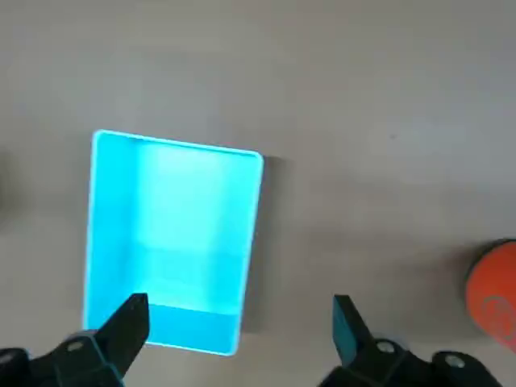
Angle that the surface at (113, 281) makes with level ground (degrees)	84
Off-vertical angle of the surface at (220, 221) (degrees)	89
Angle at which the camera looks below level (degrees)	81
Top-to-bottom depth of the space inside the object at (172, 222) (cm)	9.9
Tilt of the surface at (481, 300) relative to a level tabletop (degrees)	86
